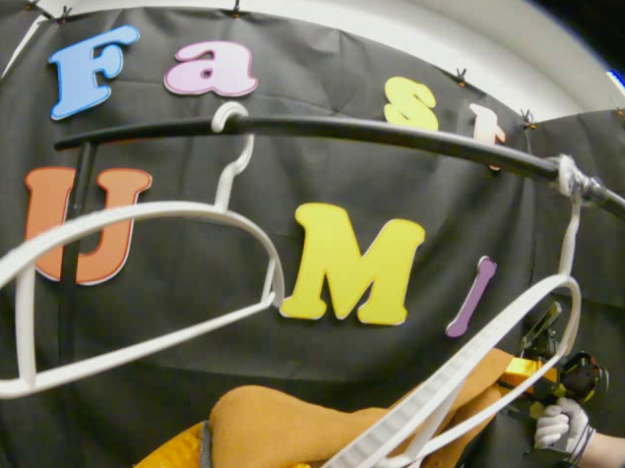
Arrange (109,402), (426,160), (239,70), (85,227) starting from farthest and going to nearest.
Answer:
(426,160), (239,70), (109,402), (85,227)

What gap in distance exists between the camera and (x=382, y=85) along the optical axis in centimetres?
74.9

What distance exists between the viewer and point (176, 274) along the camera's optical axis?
0.57 m

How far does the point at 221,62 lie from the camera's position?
61.4 centimetres

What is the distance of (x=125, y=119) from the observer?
545 millimetres

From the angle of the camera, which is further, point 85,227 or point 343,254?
point 343,254

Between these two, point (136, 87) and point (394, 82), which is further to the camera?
point (394, 82)

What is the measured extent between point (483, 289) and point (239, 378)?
2.390 ft

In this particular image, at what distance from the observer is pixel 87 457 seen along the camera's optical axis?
0.45 m

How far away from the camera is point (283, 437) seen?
0.316ft

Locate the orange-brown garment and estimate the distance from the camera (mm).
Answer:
(282, 429), 103 mm

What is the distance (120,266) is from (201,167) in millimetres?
275

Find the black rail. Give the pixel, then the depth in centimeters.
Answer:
(380,135), 18.1 centimeters

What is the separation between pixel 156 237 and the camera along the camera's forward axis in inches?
21.84

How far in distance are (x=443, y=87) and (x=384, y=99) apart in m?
0.28

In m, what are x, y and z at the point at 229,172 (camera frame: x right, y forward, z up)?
(-0.052, 0.203, 0.047)

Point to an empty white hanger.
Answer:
[105,290]

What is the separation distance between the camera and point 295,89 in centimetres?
67.1

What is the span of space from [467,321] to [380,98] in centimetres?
71.1

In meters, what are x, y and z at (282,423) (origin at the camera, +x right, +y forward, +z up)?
(-0.008, 0.107, -0.086)
